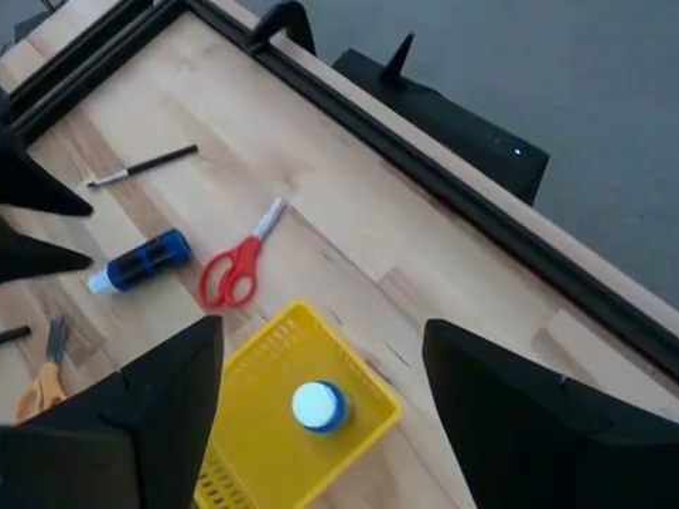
(1) After rotating the image a quarter turn to the right, would the white cap located at (314, 402) sit below or above the black frame rail located at (135, 21)?
Solution: below
(2) If the photo is revealed on screen with a downward wipe, which of the orange scissors located at (239, 275) or the white cap located at (314, 402) shows up first?
Solution: the orange scissors
(3) Which side of the frame, left or right, is free of the black frame rail located at (135, 21)?
Solution: right
(4) Would the black frame rail located at (135, 21) lead if the white cap located at (314, 402) and the black frame rail located at (135, 21) got reeled in toward the camera together?
Solution: no
